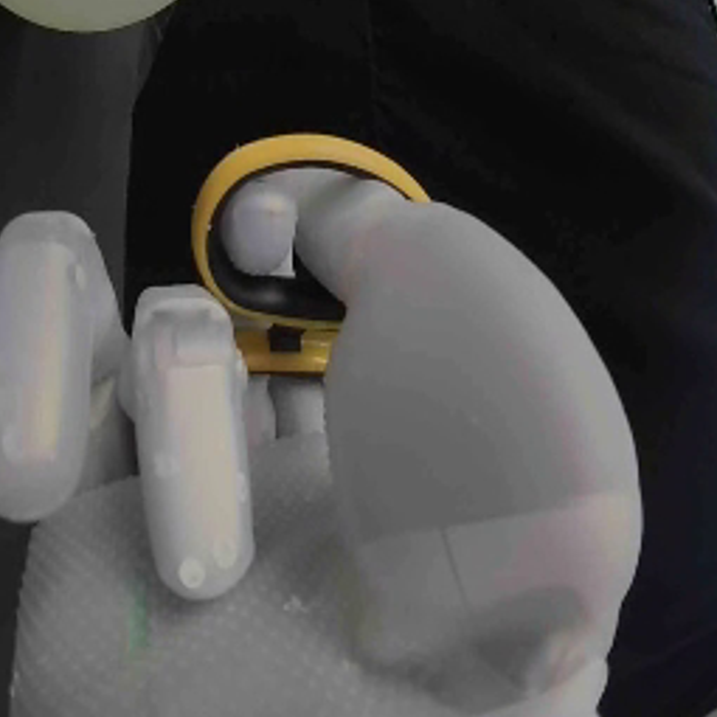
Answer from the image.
What distance is there between the surface at (383, 7) and the surface at (330, 43), in millimeters?
141 mm
Give me the depth of the surface at (383, 7). Answer in millimeters.
631 mm
From this vantage point, how far off is the surface at (321, 35), in millimeters?
613 mm
what is distance of the surface at (167, 116) to the camera
Answer in millimeters.
573 mm
Say the depth of the surface at (330, 43). Answer in millimeters.
617 mm
